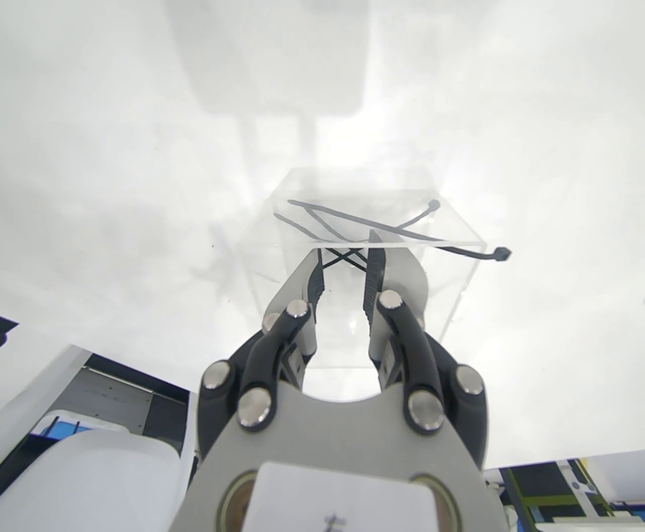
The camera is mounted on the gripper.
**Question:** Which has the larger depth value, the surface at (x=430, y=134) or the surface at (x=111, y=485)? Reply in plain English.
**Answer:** The surface at (x=111, y=485) is further away.

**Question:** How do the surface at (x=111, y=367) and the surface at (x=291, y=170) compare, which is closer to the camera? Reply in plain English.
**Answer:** Pretty sure it's the surface at (x=291, y=170).

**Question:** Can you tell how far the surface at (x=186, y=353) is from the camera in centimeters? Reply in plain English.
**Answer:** About 20.5 cm.

